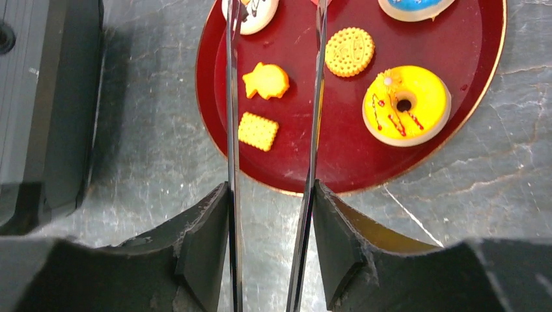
1. the round orange biscuit at 349,47, width
0.048 metres
2. The round orange biscuit at 349,47 — depth?
0.271 metres
3. Need depth of the yellow donut at 407,97 from the camera.
0.231 metres
4. What's the spatial distance between the round orange biscuit at 349,47 and the yellow donut at 407,97?
0.079 metres
5. Distance from camera: which is greater, the fish-shaped biscuit at 267,80 or the red tray at 453,45?
the fish-shaped biscuit
